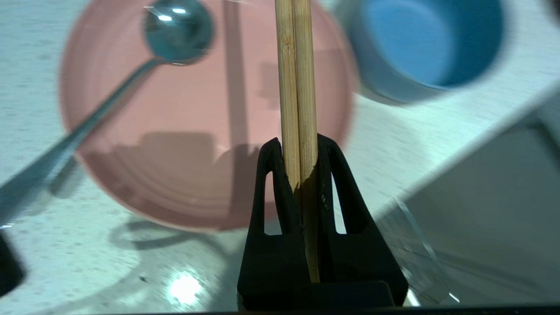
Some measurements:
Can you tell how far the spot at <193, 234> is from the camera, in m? 0.218 metres.
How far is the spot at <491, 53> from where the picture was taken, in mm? 210 millimetres.
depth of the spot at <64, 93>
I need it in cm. 19.2 centimetres.
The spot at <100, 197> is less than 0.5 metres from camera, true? Yes.
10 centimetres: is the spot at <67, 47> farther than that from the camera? Yes.
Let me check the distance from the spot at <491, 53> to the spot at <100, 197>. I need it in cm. 31.7 centimetres.
